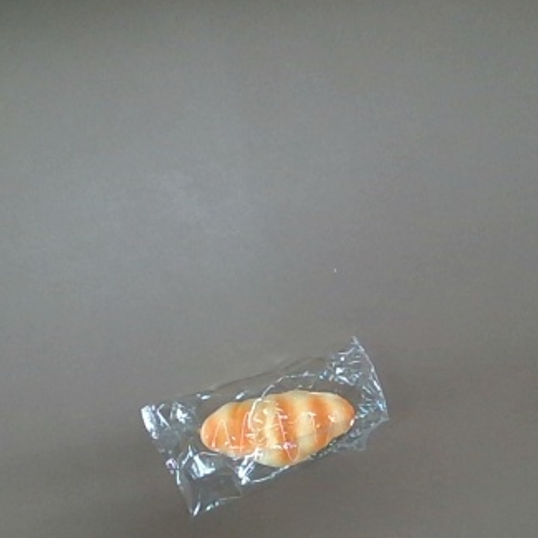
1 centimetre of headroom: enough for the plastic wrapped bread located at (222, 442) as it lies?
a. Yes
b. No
b
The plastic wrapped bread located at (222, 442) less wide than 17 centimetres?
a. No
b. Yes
b
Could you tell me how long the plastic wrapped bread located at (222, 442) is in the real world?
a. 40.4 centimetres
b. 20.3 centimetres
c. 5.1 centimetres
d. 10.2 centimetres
b
